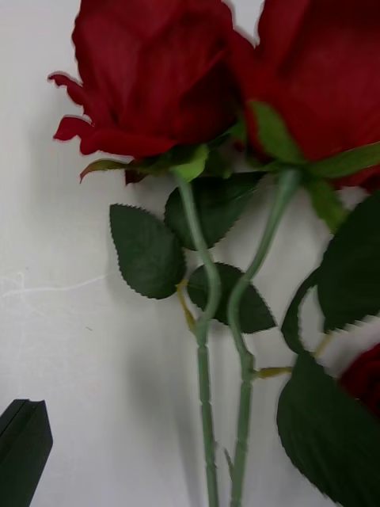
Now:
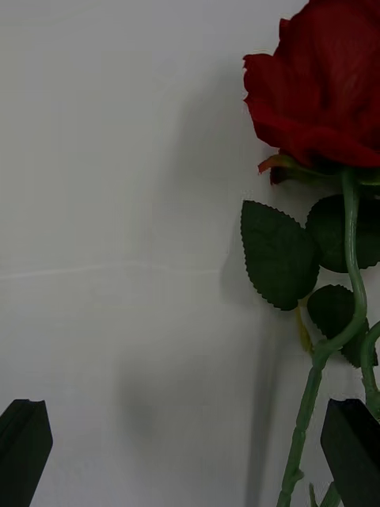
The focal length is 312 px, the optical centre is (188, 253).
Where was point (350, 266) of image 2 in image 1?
[197, 246]
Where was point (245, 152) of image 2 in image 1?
hidden
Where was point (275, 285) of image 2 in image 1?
[146, 278]
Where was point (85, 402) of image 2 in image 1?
hidden
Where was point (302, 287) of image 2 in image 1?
[170, 273]
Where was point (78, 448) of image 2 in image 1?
hidden
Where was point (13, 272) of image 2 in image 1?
out of view
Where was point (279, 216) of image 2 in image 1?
[139, 214]
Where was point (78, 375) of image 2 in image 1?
[0, 405]
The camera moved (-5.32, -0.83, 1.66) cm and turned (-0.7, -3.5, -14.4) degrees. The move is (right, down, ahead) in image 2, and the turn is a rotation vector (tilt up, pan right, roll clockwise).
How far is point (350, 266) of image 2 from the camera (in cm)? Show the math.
Match in image 1: (197, 246)
Lens distortion: small
Corrected for the turn = (197, 246) rotated by (0.7, 3.5, 14.4) degrees = (218, 247)
Shift in x = 218 - 350 = -132 px
Pixels from centre = 218 - 188 = 30 px
Depth = (focal length · move right - pixels from centre · move ahead) / shift = (312 · (-5.32) - 30 · 1.66) / (-132) = (-1659.84 - 49.8) / (-132) = -1709.64 / (-132) = 13.0 cm
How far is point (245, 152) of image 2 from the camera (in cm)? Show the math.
Match in image 1: hidden, so can't triangulate
Depth ≈ 15.8 cm
